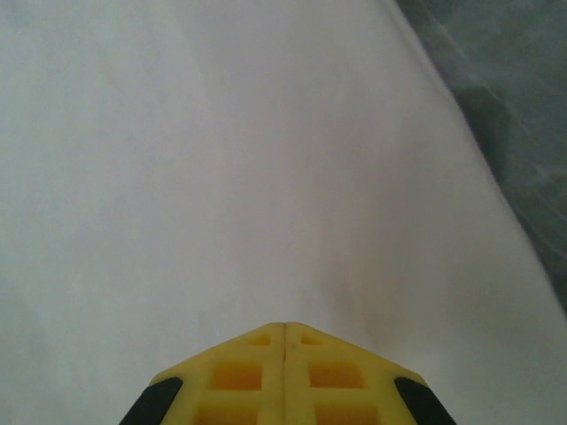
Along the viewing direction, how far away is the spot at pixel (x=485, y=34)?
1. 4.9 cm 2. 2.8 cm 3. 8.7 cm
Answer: 3
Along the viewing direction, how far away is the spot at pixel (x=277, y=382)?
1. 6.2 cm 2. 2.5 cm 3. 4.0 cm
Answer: 1
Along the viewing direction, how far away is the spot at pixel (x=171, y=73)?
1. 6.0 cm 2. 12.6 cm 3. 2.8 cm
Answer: 2
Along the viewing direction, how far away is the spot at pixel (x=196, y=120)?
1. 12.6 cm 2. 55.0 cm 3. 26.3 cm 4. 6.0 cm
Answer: 1
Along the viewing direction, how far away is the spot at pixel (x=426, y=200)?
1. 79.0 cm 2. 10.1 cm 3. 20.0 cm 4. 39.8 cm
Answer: 2
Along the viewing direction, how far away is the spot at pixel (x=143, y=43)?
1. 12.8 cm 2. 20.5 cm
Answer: 1
